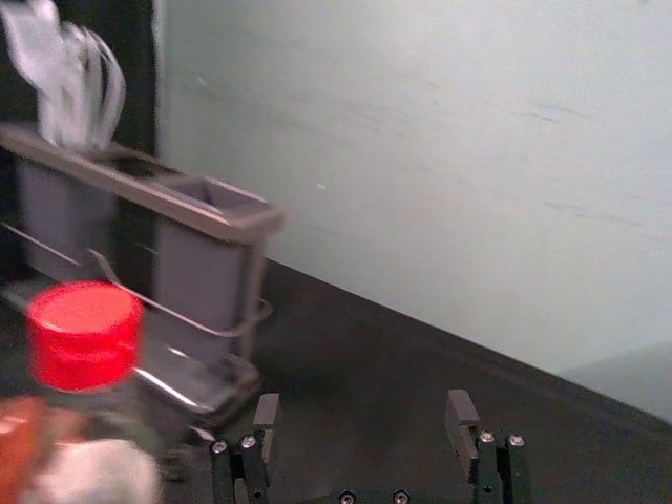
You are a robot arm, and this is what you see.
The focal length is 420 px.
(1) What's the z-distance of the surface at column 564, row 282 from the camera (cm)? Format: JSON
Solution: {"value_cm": 72.5}
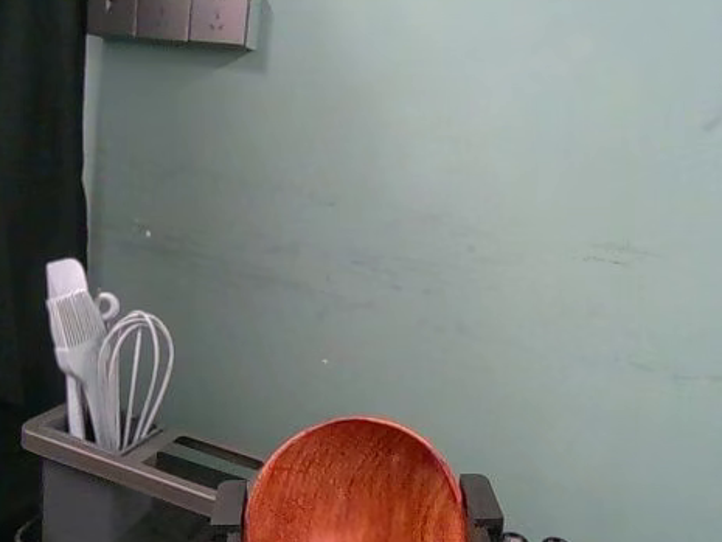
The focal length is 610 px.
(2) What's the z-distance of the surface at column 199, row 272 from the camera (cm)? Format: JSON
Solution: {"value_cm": 94.9}
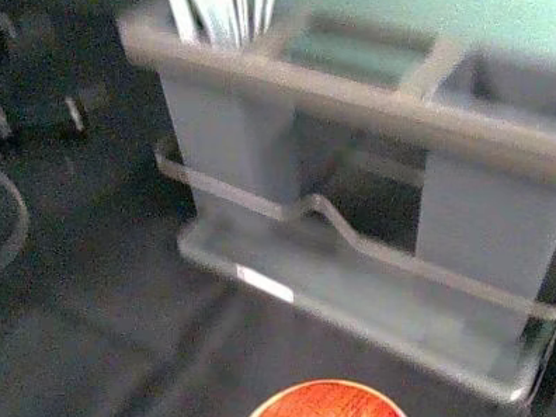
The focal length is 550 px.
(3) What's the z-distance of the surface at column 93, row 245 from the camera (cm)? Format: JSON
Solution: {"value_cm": 40.4}
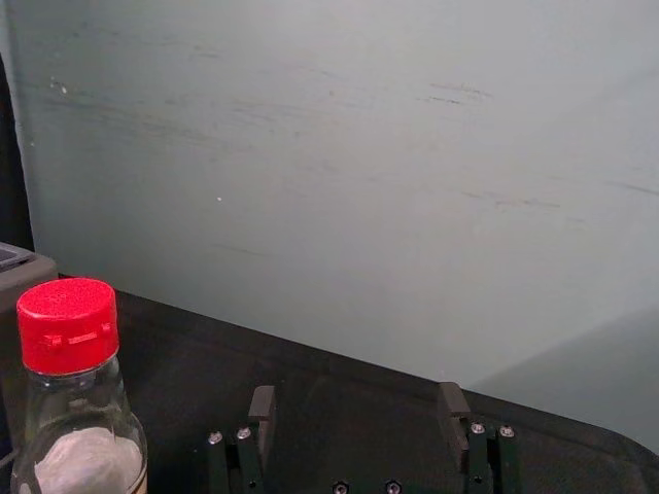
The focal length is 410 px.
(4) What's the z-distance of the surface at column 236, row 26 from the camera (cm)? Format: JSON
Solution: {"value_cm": 63.0}
